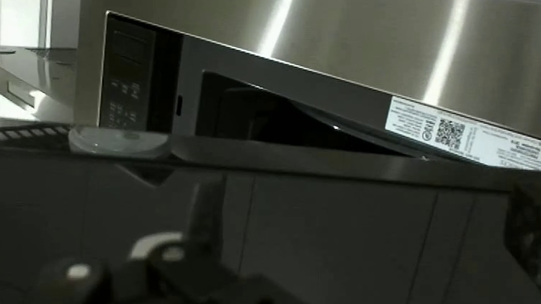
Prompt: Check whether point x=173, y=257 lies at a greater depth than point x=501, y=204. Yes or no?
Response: no

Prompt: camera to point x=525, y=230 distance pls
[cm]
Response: 14.9

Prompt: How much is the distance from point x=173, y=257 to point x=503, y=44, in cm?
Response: 31.0

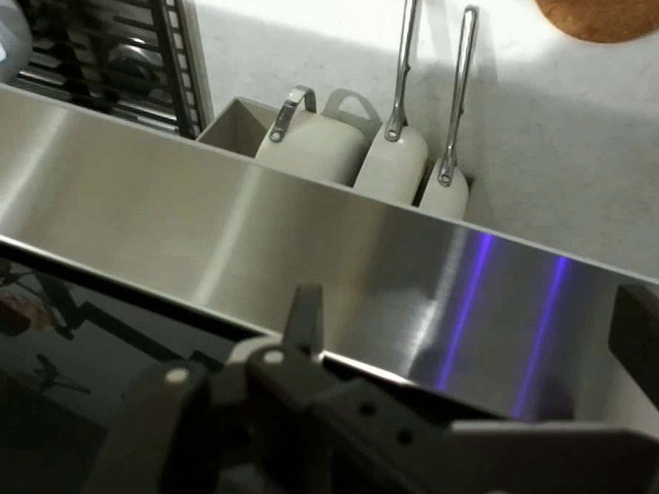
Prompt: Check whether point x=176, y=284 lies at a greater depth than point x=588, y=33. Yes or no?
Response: no

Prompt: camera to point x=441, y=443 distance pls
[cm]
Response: 8.1

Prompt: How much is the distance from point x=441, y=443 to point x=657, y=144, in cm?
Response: 78.8

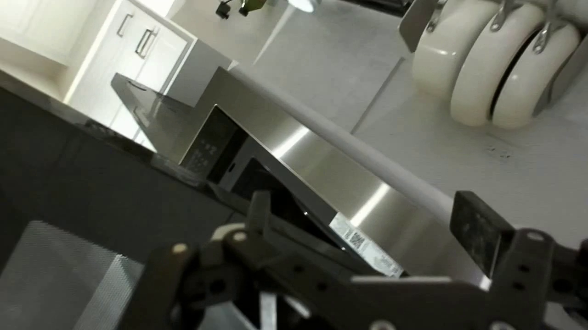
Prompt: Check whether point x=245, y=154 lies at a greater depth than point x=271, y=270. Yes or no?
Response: yes

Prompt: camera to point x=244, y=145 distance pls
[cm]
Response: 69.6

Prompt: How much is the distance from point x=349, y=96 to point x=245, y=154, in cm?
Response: 75.5

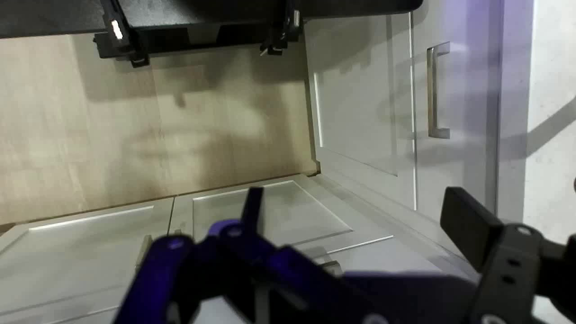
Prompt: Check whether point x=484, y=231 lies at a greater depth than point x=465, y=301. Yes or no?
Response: yes

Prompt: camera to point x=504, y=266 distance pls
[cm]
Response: 9.0

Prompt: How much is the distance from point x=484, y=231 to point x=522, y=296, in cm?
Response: 5.2

